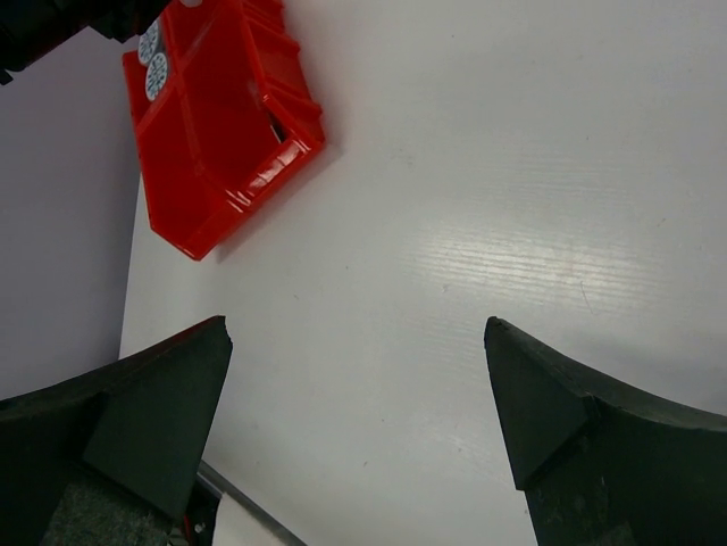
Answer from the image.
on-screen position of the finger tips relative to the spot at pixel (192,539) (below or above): above
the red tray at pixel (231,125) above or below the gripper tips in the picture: above
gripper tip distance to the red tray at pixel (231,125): 43.1 centimetres
